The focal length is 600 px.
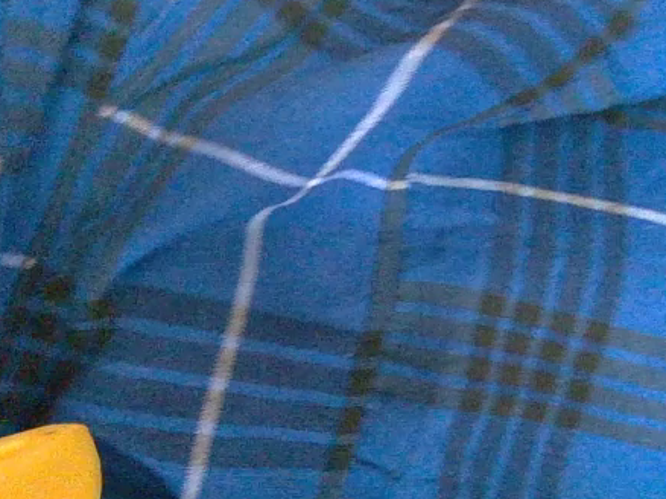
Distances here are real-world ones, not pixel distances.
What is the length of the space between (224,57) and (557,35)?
0.088 m

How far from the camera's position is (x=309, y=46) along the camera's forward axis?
162 mm

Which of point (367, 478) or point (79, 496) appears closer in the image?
point (79, 496)

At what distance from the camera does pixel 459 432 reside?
6.60 inches

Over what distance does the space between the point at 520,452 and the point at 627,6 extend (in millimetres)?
129

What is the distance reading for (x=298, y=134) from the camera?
14.6cm

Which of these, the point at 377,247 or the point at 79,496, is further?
the point at 377,247

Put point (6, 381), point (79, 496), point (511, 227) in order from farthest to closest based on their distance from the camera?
point (511, 227), point (6, 381), point (79, 496)

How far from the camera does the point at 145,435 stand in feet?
0.491

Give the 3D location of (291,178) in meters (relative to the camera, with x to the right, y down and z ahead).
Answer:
(-0.010, -0.017, 0.149)

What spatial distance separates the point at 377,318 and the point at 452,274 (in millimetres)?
24

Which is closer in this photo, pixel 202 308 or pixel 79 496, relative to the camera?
pixel 79 496

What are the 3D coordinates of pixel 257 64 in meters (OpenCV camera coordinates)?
(-0.019, -0.048, 0.158)

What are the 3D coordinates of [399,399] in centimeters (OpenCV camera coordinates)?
(1.8, 4.1, 16.6)

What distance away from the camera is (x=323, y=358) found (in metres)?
0.162

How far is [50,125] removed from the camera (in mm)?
143

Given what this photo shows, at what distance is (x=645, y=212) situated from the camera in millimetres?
176

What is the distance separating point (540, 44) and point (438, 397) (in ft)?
0.328

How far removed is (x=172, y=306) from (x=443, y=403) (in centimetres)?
7.8

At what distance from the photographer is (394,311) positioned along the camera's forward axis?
166 mm

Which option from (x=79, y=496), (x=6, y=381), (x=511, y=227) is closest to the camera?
(x=79, y=496)

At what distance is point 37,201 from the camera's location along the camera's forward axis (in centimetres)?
14.6
